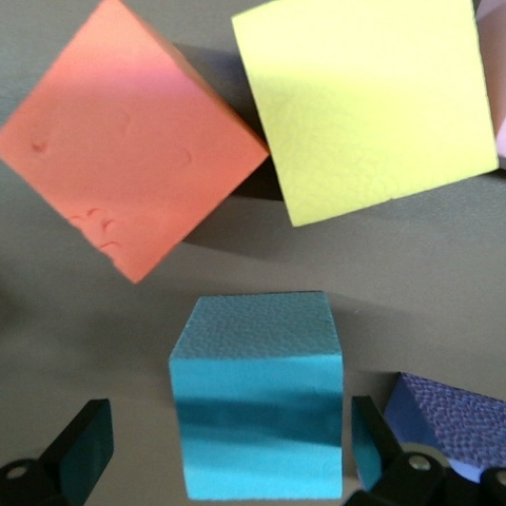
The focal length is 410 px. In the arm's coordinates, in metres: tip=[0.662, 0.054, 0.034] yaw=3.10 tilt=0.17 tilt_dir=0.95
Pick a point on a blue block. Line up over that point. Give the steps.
Blue block: pixel (259, 405)
Where the gripper would land: (232, 403)
Offset right in the picture ≈ 0.012 m
Offset up in the picture ≈ 0.015 m
Picture right, in the arm's axes = (cos(yaw), sin(yaw)) = (cos(3.10), sin(3.10)) = (-0.999, 0.042)
Picture up, in the arm's axes = (-sin(yaw), cos(yaw)) = (-0.042, -0.999)
Move = offset right · picture right + offset up · picture up = 0.012 · (-0.999, 0.042) + 0.015 · (-0.042, -0.999) = (-0.013, -0.014) m
Target = tip + move = (0.662, 0.054) + (-0.013, -0.014) = (0.649, 0.040) m
Length of the move = √((-0.013)² + (-0.014)²) = 0.019 m
Lined up before the move (within 0.02 m)? 0.019 < 0.02, so yes
